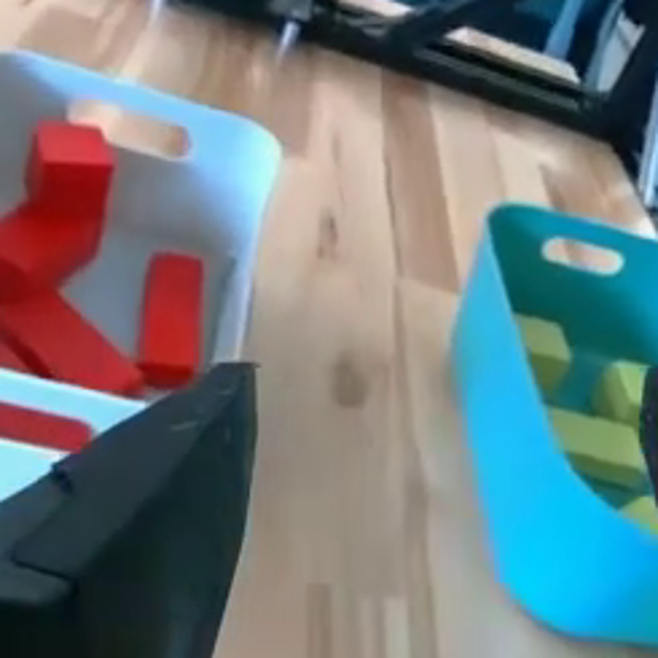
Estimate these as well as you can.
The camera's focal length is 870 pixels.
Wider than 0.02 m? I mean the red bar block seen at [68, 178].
yep
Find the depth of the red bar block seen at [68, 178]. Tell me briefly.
Approximately 0.366 m.
